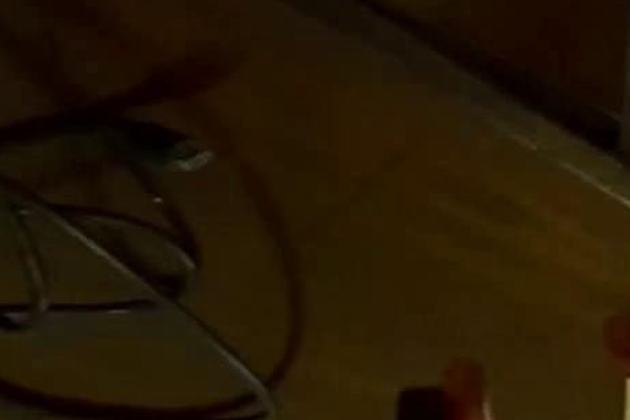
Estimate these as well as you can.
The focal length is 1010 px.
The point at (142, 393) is 0 inches above the shelf.
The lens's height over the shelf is 9 inches.
